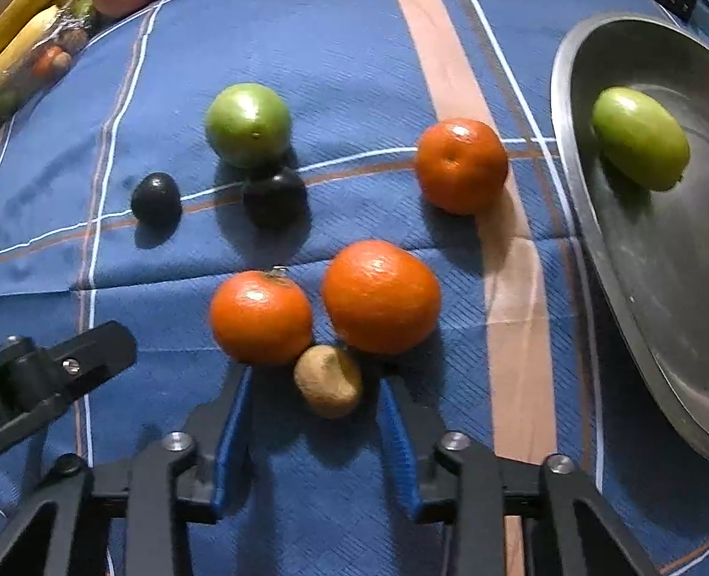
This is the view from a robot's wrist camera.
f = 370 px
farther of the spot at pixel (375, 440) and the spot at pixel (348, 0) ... the spot at pixel (348, 0)
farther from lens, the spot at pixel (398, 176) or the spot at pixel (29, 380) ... the spot at pixel (398, 176)
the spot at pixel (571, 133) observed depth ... 0.110 m
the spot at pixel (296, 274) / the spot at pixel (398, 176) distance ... 0.060 m
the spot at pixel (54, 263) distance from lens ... 0.172 m
